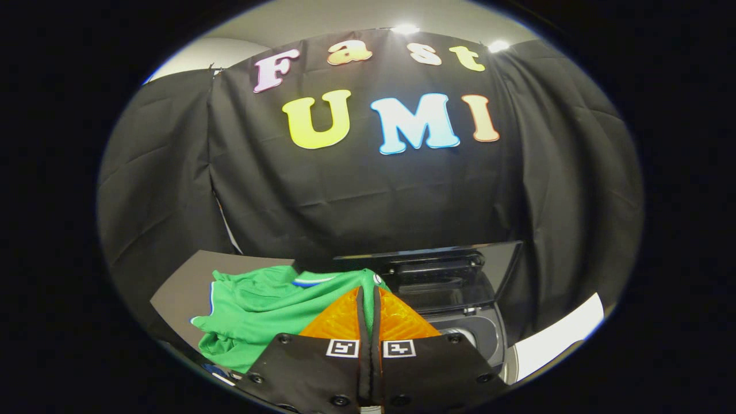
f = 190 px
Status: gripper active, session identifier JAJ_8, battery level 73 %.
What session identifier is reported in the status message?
The reported session identifier is JAJ_8.

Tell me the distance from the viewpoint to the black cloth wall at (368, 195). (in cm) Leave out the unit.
86.5

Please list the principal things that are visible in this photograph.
The photograph shows coloured letters on a dark cloth backdrop, a piece of green fabric, a dark appliance-like object with a raised lid, ceiling lights and a gripper with orange fingers.

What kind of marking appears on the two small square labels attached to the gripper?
Each label bears a black-and-white square marker pattern.

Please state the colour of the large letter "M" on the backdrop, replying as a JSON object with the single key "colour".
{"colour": "blue"}

